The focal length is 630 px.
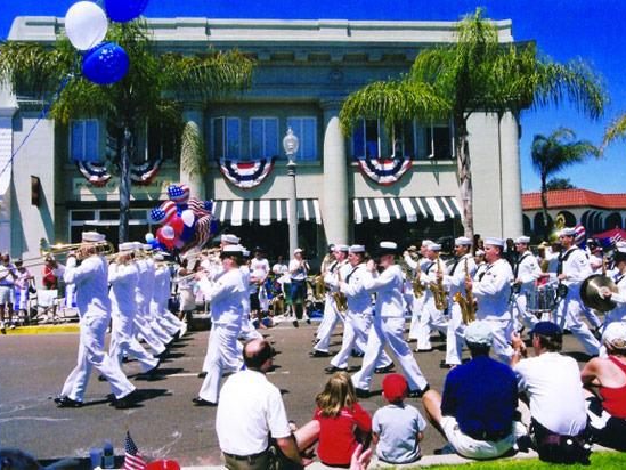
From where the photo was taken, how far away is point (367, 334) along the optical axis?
9261mm

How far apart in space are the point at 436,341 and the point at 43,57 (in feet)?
40.5

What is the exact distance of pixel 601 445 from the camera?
5.01 meters

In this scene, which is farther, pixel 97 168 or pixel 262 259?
pixel 97 168

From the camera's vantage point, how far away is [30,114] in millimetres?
22579

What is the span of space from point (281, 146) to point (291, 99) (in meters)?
1.79

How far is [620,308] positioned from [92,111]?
15229 mm

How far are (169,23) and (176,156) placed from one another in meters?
4.88

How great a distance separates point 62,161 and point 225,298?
17.8 metres

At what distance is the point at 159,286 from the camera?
1238 centimetres

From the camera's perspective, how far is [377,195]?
78.5 ft

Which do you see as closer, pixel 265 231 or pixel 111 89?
pixel 111 89

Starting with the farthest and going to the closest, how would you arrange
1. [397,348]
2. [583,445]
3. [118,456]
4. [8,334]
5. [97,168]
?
[97,168] > [8,334] > [397,348] > [118,456] > [583,445]

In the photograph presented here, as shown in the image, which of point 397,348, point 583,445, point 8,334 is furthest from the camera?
point 8,334

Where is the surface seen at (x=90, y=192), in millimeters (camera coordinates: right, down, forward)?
(-8157, -1569, 23349)

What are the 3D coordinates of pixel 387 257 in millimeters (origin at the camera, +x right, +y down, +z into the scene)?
(969, 291, 8291)

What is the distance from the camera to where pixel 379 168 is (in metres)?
23.8

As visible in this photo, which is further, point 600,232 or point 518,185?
point 600,232

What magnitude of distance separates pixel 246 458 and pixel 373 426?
110 centimetres

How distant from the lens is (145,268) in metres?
11.0

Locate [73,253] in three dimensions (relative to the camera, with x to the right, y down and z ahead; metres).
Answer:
(-3.02, 0.24, 8.02)

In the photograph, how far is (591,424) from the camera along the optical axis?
5072 mm

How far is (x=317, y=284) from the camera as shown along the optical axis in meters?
12.5
